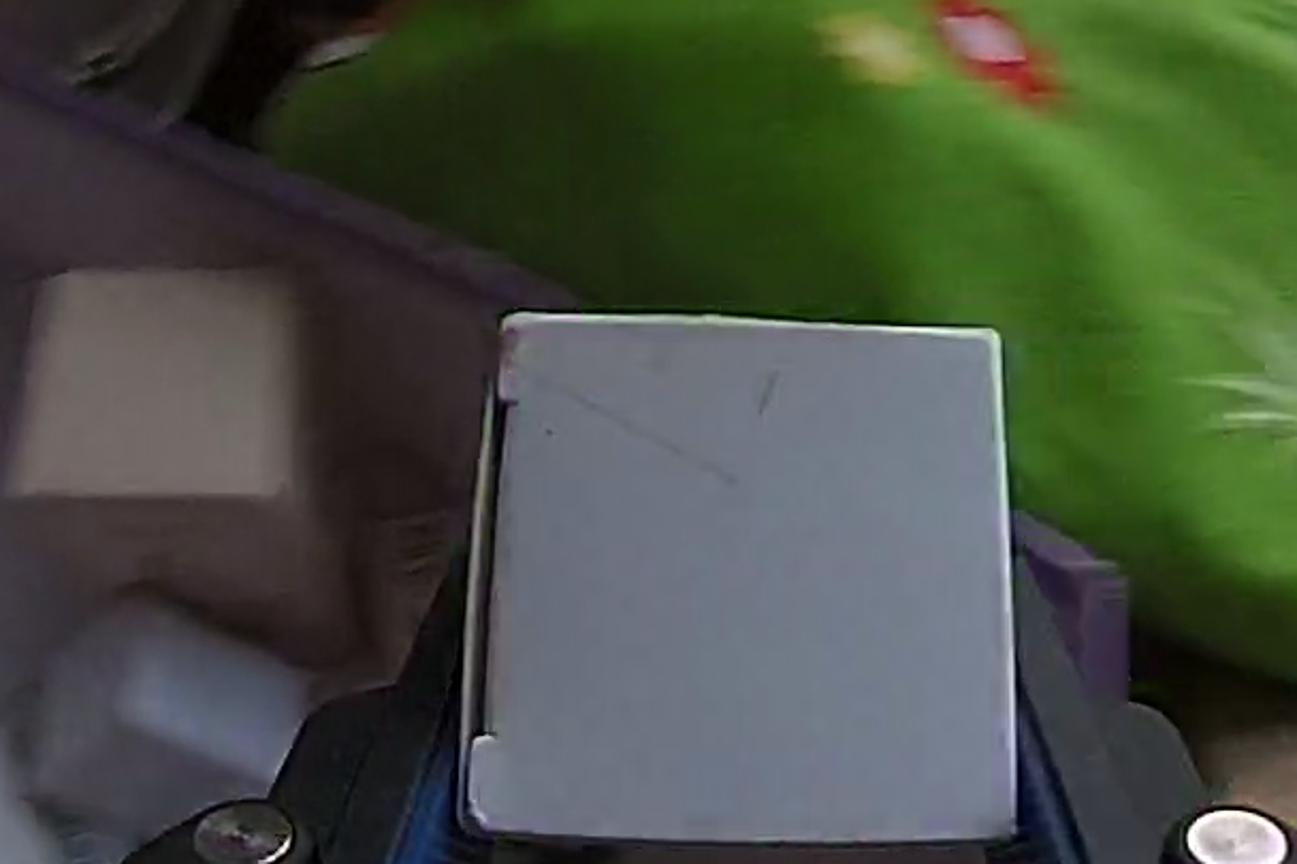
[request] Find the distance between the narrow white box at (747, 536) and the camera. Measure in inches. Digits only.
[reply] 3.7
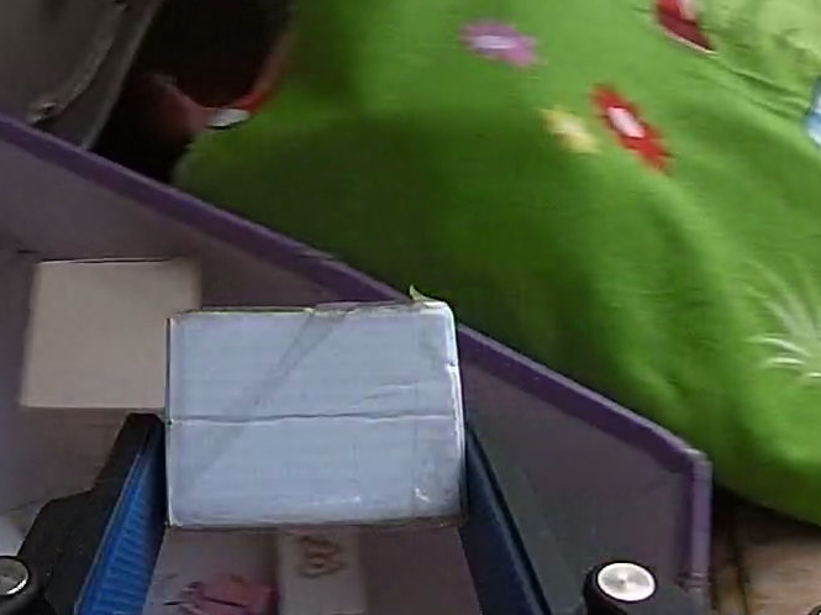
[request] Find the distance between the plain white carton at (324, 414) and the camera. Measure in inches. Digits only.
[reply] 4.4
